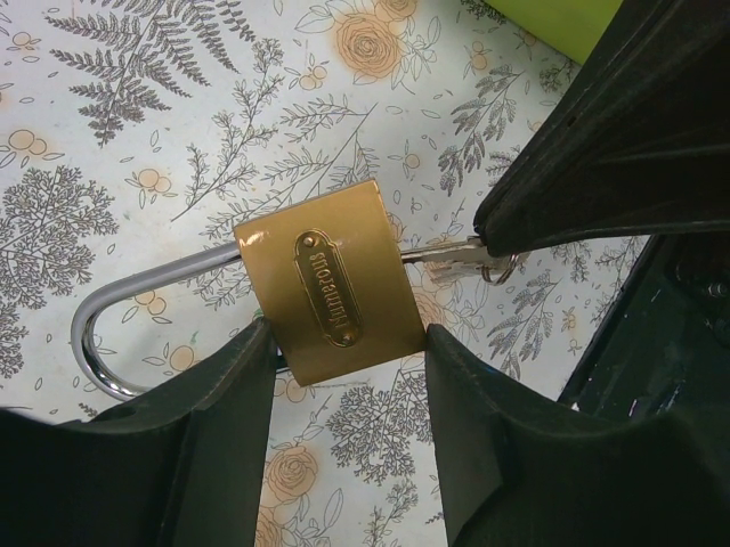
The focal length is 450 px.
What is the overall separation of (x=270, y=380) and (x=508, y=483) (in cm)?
8.2

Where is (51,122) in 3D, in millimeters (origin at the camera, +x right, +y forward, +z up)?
(-152, 221, 77)

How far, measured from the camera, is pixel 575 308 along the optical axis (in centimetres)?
29.5

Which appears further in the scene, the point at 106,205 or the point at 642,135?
the point at 106,205

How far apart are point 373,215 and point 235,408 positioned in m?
0.066

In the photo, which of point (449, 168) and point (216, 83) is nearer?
point (216, 83)

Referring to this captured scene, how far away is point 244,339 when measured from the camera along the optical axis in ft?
0.406

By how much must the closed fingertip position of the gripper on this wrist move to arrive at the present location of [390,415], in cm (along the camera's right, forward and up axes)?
(2.1, 10.3, -6.0)

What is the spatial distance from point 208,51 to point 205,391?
22.3 cm

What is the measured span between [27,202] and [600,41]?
24.5 cm

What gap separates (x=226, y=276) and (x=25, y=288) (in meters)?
0.092

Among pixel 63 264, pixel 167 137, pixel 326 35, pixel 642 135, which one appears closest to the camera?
pixel 642 135

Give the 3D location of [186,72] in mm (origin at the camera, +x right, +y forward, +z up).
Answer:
(-92, 242, 112)

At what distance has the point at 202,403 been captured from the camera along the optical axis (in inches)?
3.17

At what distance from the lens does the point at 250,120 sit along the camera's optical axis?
249 mm

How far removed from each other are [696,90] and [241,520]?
146 mm

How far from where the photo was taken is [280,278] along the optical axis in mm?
133

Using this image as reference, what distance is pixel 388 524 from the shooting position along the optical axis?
245 mm

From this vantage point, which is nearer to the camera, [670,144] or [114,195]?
[670,144]

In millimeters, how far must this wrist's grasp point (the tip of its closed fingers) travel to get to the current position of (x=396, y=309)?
21

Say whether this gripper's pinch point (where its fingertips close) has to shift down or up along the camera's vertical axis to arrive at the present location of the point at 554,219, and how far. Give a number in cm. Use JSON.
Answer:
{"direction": "up", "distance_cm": 3.5}

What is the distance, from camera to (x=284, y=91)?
0.256 m

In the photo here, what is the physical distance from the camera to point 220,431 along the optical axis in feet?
0.281

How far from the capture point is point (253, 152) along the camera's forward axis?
0.247 meters

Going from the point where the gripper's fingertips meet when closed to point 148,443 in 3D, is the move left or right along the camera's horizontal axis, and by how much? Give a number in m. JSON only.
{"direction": "left", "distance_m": 0.025}

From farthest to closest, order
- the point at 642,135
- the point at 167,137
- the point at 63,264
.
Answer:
the point at 167,137, the point at 63,264, the point at 642,135

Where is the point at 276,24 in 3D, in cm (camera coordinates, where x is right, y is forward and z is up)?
(-4.6, 25.9, 14.8)
